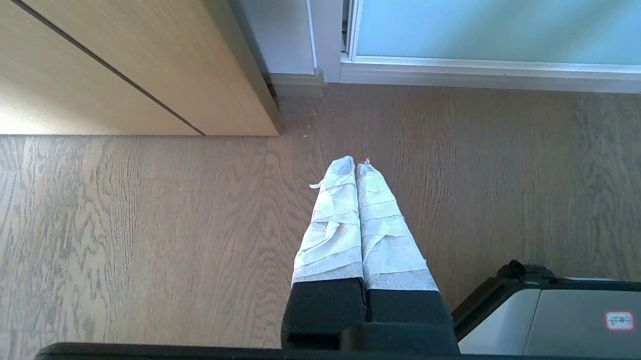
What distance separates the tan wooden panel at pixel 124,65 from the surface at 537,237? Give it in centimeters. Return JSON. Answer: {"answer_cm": 74.9}
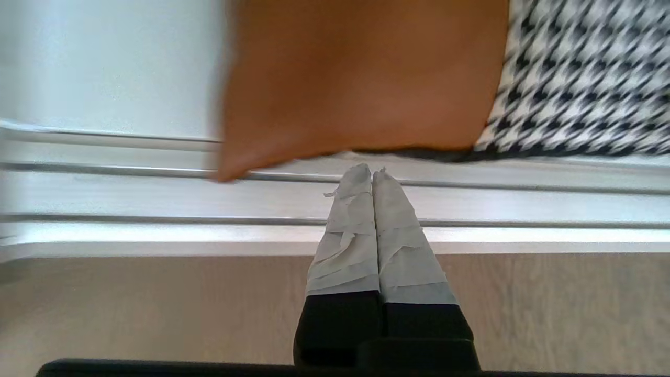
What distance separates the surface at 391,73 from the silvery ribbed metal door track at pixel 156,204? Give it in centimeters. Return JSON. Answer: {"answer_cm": 22.8}
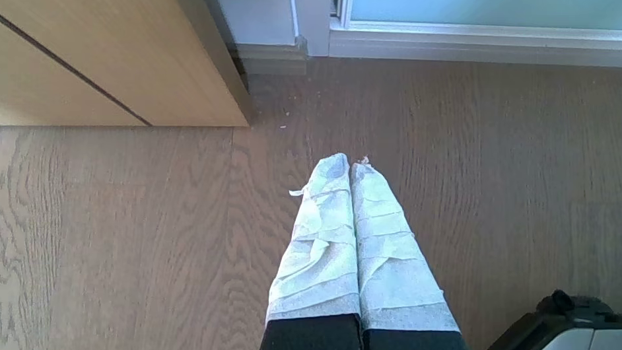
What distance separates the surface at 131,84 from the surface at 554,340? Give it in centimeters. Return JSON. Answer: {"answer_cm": 51.1}
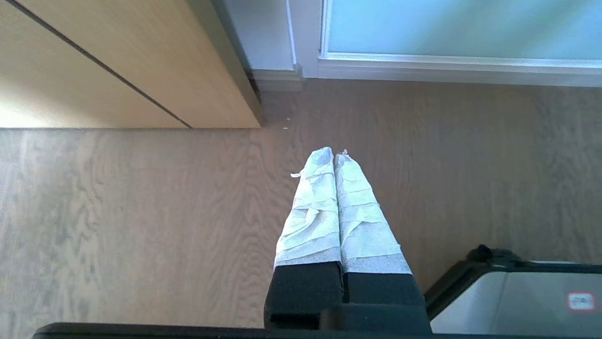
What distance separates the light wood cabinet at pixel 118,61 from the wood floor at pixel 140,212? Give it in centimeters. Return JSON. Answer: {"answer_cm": 38.1}
